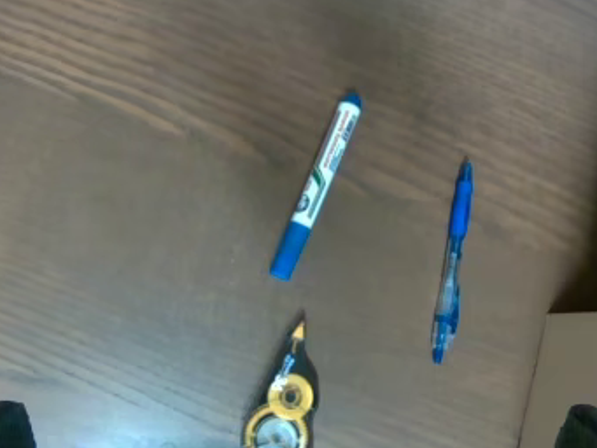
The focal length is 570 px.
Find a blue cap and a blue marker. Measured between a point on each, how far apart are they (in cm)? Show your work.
Blue cap: pixel (294, 238), depth ~ 38.2 cm
Blue marker: pixel (349, 109), depth ~ 39.9 cm
Difference across the image ~ 9.8 cm
Depth difference = 39.9 - 38.2 = 1.7 cm
Straight-line distance = sqrt(difference across the image**2 + depth difference**2) = sqrt(9.8**2 + 1.7**2) = 9.9 cm
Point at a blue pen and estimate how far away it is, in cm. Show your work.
Pixel: (447, 317)
Edge pixels: (440, 363), (466, 160)
Size in pixels = sqrt((466 - 440)**2 + (363 - 160)**2) = 205 px
True size ~ 14.6 cm
Depth = focal length * true size / size in pixels = 570 * 14.6 / 205 = 40.6 cm
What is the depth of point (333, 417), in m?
0.378
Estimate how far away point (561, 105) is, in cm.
43.1
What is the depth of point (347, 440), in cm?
37.6
